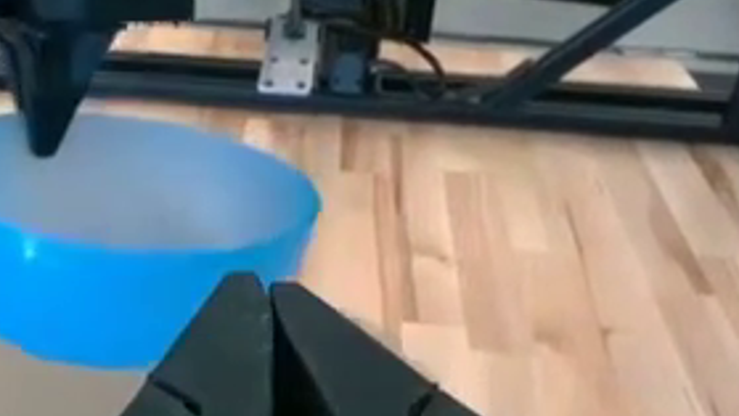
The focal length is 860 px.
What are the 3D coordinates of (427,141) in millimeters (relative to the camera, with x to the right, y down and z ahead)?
(46, -57, 760)

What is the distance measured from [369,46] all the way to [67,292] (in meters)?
0.532

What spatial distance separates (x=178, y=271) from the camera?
269 millimetres

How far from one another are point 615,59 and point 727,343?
0.367 m

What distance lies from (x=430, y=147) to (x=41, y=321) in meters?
0.516

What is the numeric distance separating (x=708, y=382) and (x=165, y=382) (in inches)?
21.60

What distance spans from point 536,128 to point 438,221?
17.4cm

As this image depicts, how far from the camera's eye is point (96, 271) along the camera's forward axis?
0.862 ft

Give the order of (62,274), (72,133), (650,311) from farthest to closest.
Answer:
(650,311)
(72,133)
(62,274)

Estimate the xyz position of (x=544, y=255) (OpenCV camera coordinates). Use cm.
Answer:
(12.0, 3.3, 65.1)

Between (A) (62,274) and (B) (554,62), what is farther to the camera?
(B) (554,62)

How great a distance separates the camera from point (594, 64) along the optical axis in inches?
34.58

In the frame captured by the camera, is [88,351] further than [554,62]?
No

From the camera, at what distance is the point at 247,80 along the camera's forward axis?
795mm

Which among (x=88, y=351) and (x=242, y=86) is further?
(x=242, y=86)

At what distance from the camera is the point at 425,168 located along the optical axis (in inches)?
28.67

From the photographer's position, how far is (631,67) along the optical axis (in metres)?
0.879

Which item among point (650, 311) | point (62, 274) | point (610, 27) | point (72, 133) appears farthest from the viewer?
point (610, 27)

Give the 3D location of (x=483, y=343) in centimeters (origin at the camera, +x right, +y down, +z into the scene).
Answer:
(6.8, 8.5, 57.0)

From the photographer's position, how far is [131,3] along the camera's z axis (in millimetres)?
316

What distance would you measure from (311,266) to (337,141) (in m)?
0.167

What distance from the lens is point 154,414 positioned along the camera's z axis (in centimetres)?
6.8

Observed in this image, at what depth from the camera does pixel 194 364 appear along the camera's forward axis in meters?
0.078
